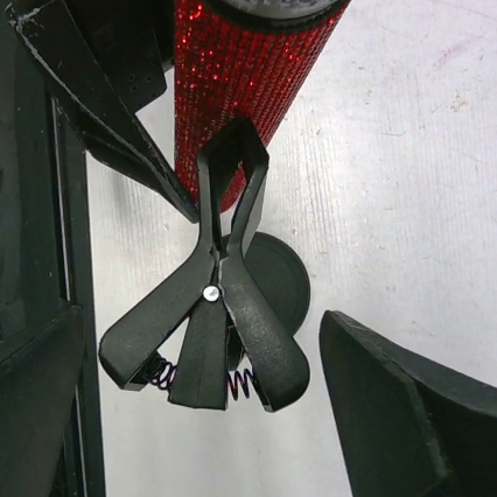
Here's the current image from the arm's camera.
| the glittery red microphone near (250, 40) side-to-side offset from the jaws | Right by 12 millimetres |
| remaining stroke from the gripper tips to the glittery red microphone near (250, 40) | 26 millimetres |
